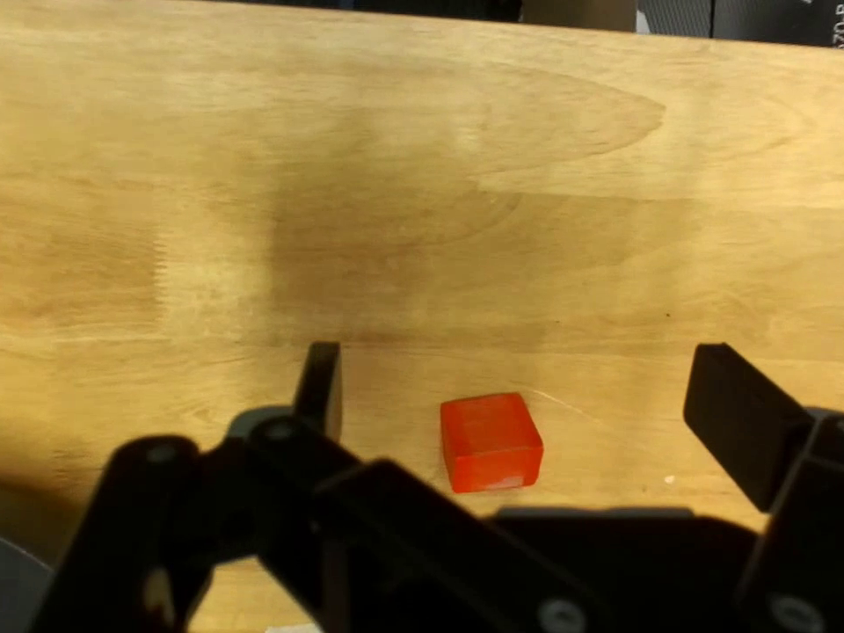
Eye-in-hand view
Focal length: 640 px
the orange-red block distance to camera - 27.9 cm
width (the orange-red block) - 4.3 cm
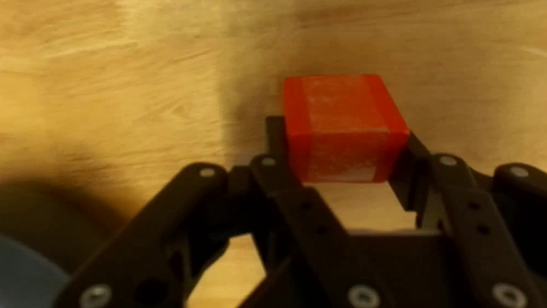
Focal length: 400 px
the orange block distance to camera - 14.8 cm
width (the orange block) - 4.2 cm
